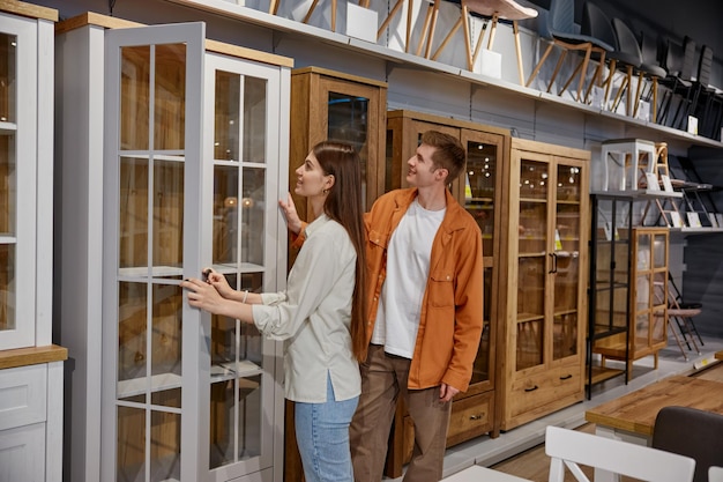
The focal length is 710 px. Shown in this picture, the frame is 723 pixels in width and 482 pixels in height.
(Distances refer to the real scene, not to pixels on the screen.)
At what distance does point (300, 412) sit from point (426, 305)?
0.75 m

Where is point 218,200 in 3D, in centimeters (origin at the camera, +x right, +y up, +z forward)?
(-60, 17, 297)

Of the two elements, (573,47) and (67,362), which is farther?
(573,47)

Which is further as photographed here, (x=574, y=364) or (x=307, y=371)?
(x=574, y=364)

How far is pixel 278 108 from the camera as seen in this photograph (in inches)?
124

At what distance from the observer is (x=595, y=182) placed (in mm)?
7000

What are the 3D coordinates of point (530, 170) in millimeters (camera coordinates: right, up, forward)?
(1219, 507, 5102)

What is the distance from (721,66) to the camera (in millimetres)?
9617

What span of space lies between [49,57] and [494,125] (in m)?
3.72

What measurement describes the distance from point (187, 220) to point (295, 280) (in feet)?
1.42

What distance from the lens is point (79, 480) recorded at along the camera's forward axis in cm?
270

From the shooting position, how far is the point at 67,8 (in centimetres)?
295

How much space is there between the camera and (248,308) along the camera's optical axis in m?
2.43

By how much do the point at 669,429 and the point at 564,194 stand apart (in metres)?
3.27

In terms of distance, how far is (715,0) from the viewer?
9.29 meters

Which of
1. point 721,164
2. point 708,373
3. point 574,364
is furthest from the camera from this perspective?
point 721,164

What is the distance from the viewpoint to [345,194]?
2562 mm

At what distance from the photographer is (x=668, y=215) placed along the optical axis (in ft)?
26.3

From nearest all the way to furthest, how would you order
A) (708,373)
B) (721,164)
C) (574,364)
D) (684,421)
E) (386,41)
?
1. (684,421)
2. (386,41)
3. (574,364)
4. (708,373)
5. (721,164)

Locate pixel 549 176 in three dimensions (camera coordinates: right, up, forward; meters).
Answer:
(1.39, 0.48, 5.25)

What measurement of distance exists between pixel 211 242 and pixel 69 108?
75 cm

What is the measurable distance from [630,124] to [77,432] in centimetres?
641
